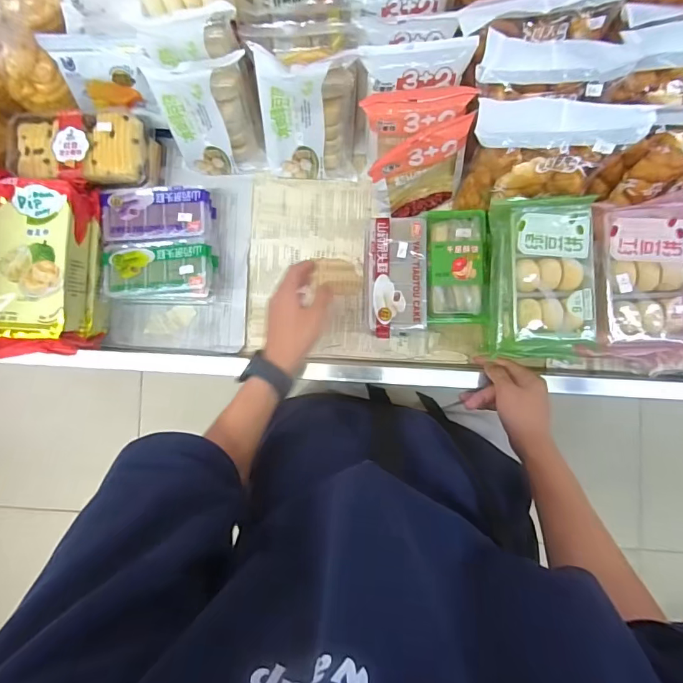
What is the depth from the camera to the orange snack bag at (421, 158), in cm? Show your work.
Opposite edges: (368, 171), (470, 132)
Physical size across the view ≈ 15.1 cm
Apparent size = √((470 − 368)² + (171 − 132)²) = 109 px
Focal length ≈ 430 px
Depth = focal length × physical size / apparent size = 430 × 15.1 / 109 = 59.6 cm
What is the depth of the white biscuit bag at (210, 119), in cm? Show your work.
Opposite edges: (195, 61), (213, 175)
Physical size across the view ≈ 16.6 cm
Apparent size = √((213 − 195)² + (175 − 61)²) = 115 px
Depth = focal length × physical size / apparent size = 430 × 16.6 / 115 = 62.1 cm
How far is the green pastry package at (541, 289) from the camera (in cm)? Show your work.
Opposite edges: (542, 199), (542, 361)
Physical size across the view ≈ 19.8 cm
Apparent size = 361 − 199 = 162 px
Depth = focal length × physical size / apparent size = 430 × 19.8 / 162 = 52.6 cm
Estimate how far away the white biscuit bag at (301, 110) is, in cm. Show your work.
Opposite edges: (248, 42), (352, 174)
Physical size across the view ≈ 23.7 cm
Apparent size = √((352 − 248)² + (174 − 42)²) = 168 px
Depth = focal length × physical size / apparent size = 430 × 23.7 / 168 = 60.7 cm
